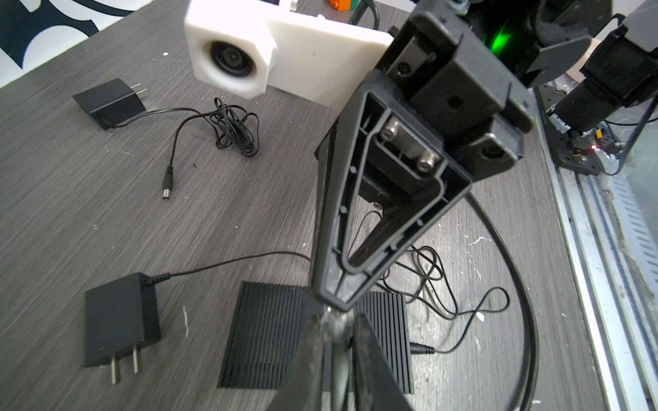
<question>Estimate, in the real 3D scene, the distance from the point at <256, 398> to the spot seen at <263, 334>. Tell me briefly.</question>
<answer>About 4.8 cm.</answer>
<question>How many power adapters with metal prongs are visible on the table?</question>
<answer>Two power adapters.</answer>
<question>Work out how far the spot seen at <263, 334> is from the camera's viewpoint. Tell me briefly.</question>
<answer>17.3 cm from the camera.</answer>
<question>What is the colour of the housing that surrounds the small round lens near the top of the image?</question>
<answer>The housing is white.</answer>
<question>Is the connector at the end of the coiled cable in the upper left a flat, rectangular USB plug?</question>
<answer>No, it is a round barrel-style plug.</answer>
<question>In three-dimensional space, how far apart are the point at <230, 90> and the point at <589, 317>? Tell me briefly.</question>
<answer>That's roughly 38.9 cm.</answer>
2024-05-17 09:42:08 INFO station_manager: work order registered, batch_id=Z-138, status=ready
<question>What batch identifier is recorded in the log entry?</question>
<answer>Z-138</answer>
